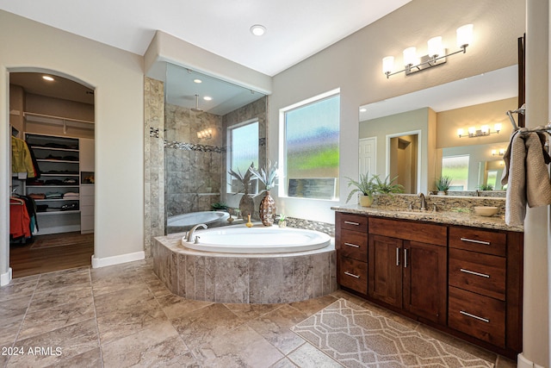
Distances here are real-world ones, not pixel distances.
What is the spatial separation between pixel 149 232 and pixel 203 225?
142 cm

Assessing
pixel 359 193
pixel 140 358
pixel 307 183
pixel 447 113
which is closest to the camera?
pixel 140 358

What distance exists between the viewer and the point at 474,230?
1.57 meters

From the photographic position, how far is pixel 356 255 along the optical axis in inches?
87.4

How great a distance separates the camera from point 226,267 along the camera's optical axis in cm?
214

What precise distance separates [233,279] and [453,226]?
1831 millimetres

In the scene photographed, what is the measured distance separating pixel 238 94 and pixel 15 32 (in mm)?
2616

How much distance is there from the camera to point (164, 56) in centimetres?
284

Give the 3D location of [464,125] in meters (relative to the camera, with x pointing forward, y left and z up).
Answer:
(2.06, -1.68, 0.52)

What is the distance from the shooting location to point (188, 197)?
3658 mm

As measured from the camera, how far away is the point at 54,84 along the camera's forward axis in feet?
13.6

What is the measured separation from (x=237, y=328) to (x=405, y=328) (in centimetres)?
130

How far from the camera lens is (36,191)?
4.80 meters

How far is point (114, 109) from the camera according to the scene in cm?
314

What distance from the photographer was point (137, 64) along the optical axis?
3.32 meters

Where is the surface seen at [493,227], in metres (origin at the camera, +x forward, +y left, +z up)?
(1.48, -1.40, -0.28)

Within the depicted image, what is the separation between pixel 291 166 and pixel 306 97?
1.06 meters

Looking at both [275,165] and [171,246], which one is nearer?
[171,246]

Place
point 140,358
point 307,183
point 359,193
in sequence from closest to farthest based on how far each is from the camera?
point 140,358 < point 359,193 < point 307,183

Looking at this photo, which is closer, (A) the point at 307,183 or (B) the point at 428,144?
(B) the point at 428,144

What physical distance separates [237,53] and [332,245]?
9.47ft

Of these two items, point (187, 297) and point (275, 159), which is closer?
point (187, 297)

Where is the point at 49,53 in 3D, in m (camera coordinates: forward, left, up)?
(2.73, 2.66, 1.54)
